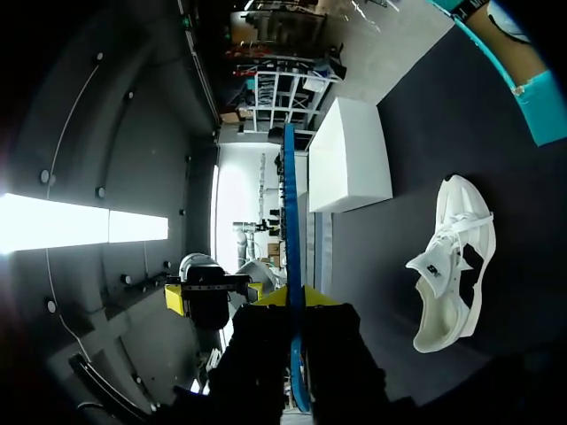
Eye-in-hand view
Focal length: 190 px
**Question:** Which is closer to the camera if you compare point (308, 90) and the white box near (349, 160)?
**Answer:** The white box near (349, 160).

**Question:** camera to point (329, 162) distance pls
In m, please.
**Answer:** Approx. 0.547 m.

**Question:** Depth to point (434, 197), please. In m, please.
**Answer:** Approx. 0.307 m.

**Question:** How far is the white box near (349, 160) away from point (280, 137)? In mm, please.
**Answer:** Approx. 4048 mm.

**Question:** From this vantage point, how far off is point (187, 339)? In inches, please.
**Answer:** Approx. 134.9 in.

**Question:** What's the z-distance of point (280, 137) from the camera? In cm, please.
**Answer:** Approx. 404.9 cm.

